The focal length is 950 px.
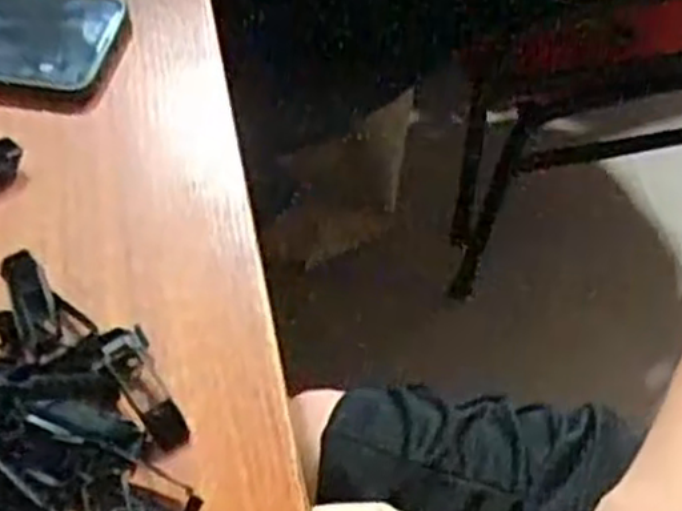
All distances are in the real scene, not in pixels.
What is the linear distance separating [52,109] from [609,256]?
77.8cm

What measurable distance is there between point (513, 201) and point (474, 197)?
0.05 m

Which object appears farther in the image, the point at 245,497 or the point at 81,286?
the point at 81,286

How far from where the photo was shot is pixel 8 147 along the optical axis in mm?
529

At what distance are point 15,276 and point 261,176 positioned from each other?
60.7 cm

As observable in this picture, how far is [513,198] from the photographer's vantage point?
1069 millimetres

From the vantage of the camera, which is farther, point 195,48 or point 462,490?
point 195,48

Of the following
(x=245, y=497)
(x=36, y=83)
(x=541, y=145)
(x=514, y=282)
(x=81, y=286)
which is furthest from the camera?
(x=514, y=282)

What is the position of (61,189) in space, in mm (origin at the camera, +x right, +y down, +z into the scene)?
(-144, -34, 524)

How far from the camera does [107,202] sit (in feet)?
1.70

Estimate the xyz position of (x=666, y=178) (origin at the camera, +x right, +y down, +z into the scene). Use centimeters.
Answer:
(37.2, -8.8, 105.2)

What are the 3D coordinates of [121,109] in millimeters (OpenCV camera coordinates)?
(-119, -80, 552)

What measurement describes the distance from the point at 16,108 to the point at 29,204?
70 mm

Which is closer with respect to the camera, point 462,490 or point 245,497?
point 245,497

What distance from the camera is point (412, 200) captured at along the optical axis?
1.08 metres

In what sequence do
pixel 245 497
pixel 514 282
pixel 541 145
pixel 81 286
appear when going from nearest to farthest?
pixel 245 497 < pixel 81 286 < pixel 541 145 < pixel 514 282

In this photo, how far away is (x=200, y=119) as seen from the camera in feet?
1.78

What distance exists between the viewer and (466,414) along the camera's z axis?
56.3 centimetres

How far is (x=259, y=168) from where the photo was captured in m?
1.05

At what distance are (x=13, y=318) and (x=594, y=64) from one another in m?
0.63

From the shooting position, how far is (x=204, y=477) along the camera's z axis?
1.390ft

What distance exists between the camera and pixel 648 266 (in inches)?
45.97

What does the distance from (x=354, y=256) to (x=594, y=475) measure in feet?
2.21
